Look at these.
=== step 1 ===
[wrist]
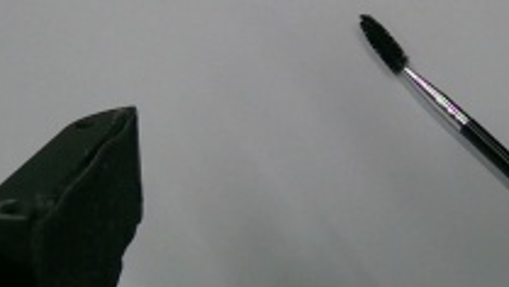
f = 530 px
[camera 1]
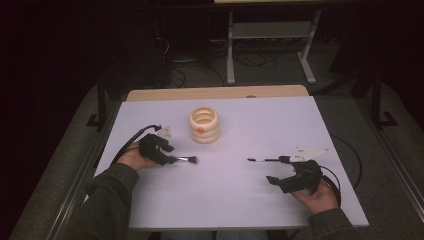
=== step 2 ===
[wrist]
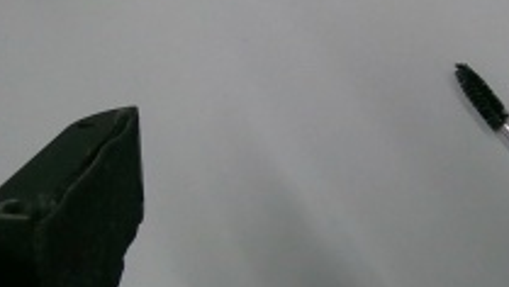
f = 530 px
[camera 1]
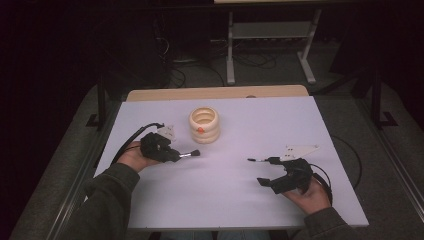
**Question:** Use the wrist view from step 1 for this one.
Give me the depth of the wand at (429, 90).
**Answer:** Roughly 17.5 centimetres from the viewpoint.

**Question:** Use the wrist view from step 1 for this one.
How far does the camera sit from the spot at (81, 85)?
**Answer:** About 19.3 centimetres.

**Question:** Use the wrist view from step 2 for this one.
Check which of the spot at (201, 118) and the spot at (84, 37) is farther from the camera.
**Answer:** The spot at (84, 37) is further.

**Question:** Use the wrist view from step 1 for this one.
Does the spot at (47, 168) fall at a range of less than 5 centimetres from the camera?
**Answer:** Nope.

